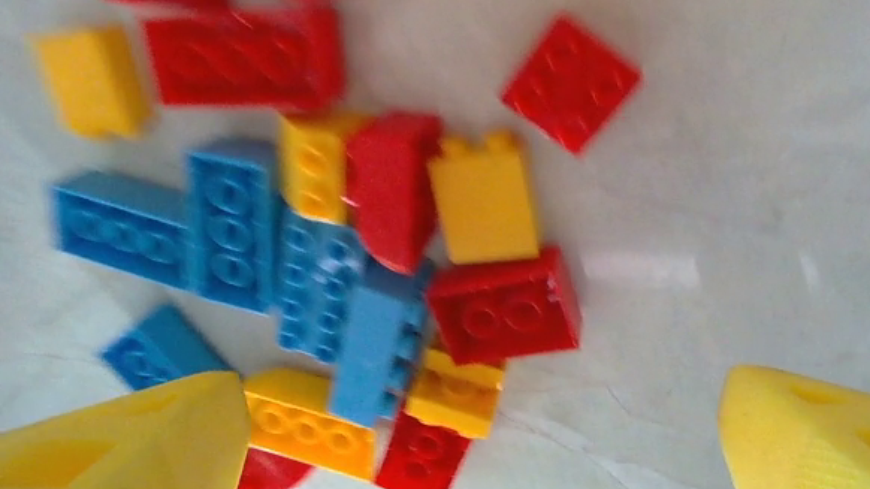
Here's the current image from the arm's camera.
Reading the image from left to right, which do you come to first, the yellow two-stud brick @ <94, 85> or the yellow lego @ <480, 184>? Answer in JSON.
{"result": "the yellow two-stud brick"}
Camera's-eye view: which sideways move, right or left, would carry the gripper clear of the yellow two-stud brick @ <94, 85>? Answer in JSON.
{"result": "right"}
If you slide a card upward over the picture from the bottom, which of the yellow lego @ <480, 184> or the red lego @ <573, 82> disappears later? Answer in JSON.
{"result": "the red lego"}
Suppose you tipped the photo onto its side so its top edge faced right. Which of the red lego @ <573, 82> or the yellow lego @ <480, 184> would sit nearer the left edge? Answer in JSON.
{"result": "the yellow lego"}
